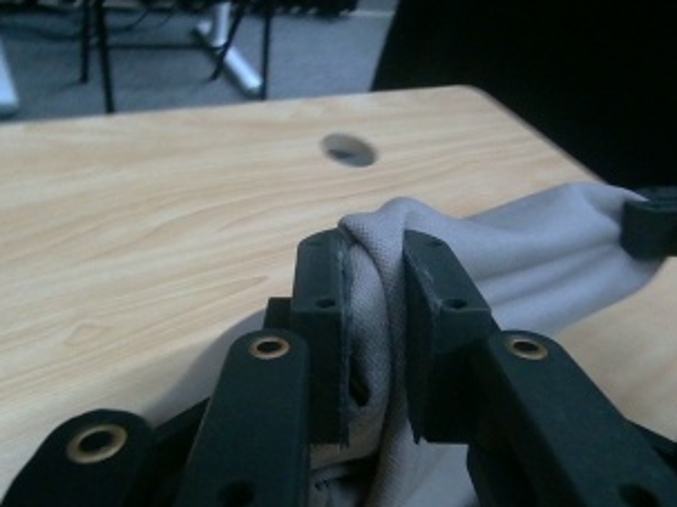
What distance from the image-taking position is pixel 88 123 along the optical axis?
0.36m

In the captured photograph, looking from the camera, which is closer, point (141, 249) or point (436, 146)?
point (141, 249)

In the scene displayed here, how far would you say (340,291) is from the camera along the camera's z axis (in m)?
0.08

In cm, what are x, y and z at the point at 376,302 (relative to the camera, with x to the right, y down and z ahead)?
(0.7, 1.0, 9.5)

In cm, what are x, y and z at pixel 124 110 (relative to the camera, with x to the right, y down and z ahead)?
(-61.6, -41.1, 137.3)

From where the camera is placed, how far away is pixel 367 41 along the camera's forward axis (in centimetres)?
226.2

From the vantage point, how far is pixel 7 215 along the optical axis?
0.910 feet

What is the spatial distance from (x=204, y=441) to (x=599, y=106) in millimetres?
927

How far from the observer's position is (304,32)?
2148 millimetres

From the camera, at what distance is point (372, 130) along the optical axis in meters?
0.46

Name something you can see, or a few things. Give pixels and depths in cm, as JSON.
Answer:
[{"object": "cloth", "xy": [376, 282], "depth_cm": 9.7}]

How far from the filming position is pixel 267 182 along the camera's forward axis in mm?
364

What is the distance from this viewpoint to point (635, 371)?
1.062ft

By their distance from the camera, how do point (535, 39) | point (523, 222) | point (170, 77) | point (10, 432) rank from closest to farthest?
1. point (523, 222)
2. point (10, 432)
3. point (535, 39)
4. point (170, 77)

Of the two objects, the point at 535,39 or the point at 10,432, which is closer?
the point at 10,432

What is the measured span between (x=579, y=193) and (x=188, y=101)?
4.842ft

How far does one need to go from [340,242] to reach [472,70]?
1108 millimetres

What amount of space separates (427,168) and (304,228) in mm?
155
